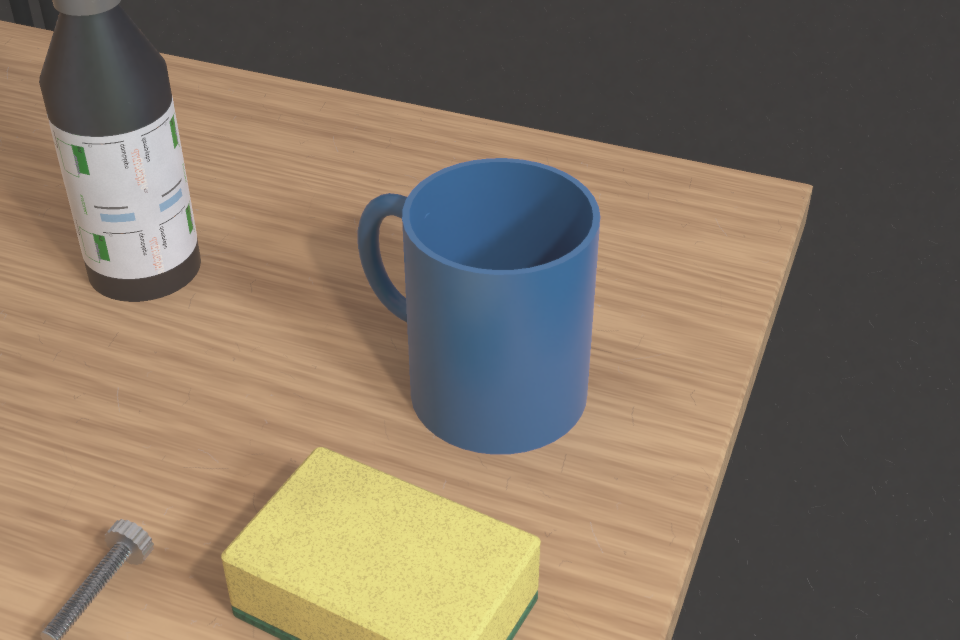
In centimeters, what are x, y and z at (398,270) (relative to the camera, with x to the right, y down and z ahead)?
(-4.3, -2.6, 67.9)

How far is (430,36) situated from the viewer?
2.326 meters

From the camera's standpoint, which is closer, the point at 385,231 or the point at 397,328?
the point at 397,328

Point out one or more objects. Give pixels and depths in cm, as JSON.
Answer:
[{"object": "sponge", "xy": [377, 561], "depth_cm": 48.6}]

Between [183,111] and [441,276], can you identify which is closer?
[441,276]

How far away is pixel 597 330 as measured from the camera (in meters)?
0.643

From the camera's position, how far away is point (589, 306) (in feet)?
1.820

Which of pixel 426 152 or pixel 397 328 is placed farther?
pixel 426 152

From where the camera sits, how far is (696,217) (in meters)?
0.714

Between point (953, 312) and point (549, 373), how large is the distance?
4.387 feet

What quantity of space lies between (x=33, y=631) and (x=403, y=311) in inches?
8.42

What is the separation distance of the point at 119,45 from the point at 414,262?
17.5 cm

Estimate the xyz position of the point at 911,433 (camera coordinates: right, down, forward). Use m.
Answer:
(0.522, 0.137, 1.574)

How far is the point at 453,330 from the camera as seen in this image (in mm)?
538

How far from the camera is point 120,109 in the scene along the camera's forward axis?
59.0 cm

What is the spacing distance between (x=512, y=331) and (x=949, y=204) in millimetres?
1571

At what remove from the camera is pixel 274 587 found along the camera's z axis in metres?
0.481

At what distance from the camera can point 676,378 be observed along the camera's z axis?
61.6 centimetres
